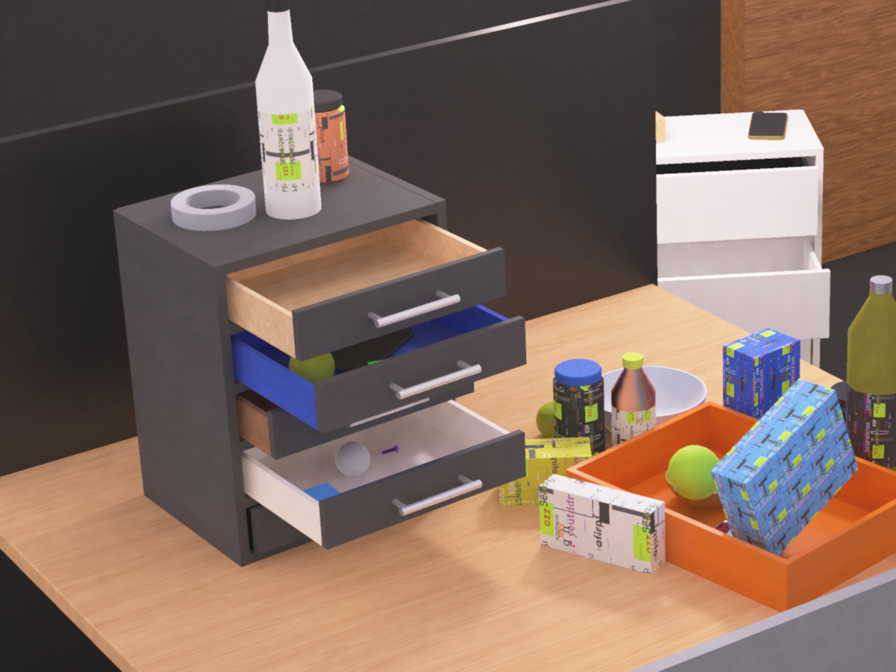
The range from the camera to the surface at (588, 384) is three hundred forty-eight centimetres.
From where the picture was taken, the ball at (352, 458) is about three hundred thirty centimetres away.
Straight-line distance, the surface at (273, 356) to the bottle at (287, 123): thirty-two centimetres.
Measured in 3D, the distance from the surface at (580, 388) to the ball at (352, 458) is thirty-eight centimetres.
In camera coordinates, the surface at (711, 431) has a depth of three hundred fifty-seven centimetres.
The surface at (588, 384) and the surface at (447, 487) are thirty-five centimetres apart.
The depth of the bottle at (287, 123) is three hundred twenty-four centimetres.
